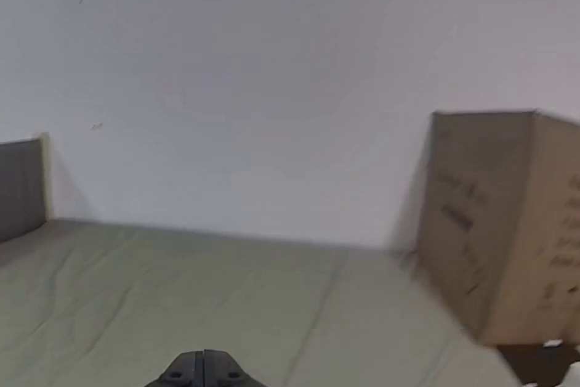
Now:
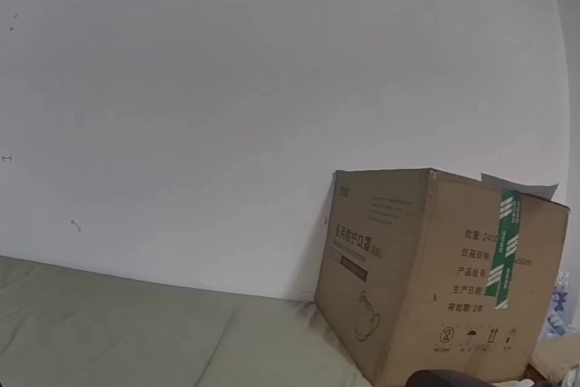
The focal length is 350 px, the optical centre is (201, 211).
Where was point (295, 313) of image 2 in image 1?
[397, 265]
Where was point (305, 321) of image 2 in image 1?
[408, 273]
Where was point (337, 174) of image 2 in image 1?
[435, 116]
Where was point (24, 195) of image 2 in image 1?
[118, 162]
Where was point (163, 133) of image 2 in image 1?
[252, 86]
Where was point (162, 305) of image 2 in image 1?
[266, 261]
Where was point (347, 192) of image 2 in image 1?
[447, 135]
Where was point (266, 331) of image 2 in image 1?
[371, 284]
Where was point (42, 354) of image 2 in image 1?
[152, 318]
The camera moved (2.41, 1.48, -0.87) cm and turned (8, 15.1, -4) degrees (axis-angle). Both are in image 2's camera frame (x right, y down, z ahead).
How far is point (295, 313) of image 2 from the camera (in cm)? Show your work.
Match in image 1: (397, 265)
Lens distortion: too large to triangulate
Depth by eye: about 109.6 cm
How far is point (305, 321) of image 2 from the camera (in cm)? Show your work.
Match in image 1: (408, 273)
Lens distortion: too large to triangulate
Depth by eye: about 103.7 cm
